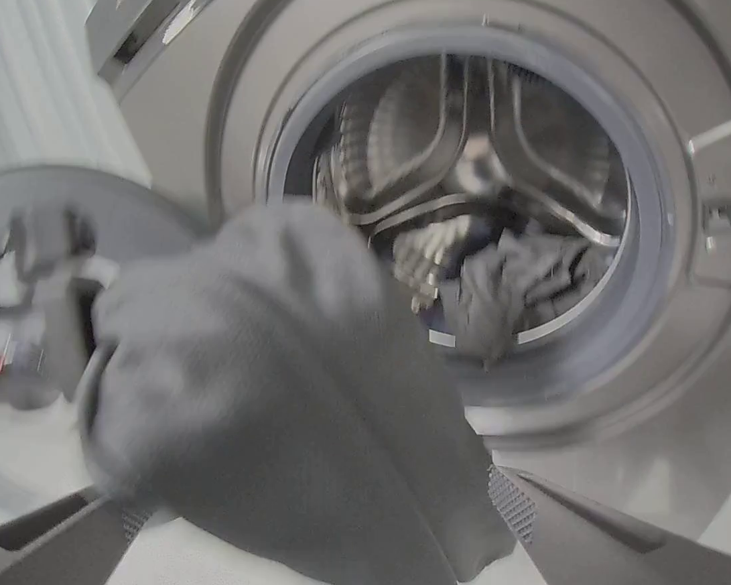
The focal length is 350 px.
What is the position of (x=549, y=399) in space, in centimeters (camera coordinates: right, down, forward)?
(16.6, 9.5, 29.0)

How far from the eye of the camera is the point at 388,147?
0.53 m

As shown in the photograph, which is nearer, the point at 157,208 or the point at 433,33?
the point at 433,33

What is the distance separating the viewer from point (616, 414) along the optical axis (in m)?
0.27

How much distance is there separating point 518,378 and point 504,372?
0.02 meters

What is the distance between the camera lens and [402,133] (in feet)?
1.65

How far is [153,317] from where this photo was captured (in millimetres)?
83

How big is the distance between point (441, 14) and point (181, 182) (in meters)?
0.29

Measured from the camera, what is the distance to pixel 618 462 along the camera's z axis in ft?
0.93

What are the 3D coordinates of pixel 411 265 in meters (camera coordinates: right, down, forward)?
(0.082, -0.048, 0.626)

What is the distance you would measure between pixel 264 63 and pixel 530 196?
39.1 cm

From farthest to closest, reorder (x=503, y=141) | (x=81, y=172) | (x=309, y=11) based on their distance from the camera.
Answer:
(x=503, y=141), (x=81, y=172), (x=309, y=11)

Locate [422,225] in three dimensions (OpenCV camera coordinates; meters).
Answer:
(0.096, -0.111, 0.576)

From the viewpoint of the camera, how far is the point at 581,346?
0.27 m

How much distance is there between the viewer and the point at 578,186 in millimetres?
439

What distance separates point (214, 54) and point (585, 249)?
0.47 metres

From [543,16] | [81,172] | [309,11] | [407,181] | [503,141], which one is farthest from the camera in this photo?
[407,181]

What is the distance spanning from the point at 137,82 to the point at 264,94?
6.23 inches

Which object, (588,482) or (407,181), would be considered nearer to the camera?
(588,482)

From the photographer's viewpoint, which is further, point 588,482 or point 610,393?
point 588,482

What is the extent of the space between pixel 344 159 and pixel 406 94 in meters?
0.15

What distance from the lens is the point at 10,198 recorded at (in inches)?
7.99

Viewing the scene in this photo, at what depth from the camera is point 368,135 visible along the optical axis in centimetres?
53.8
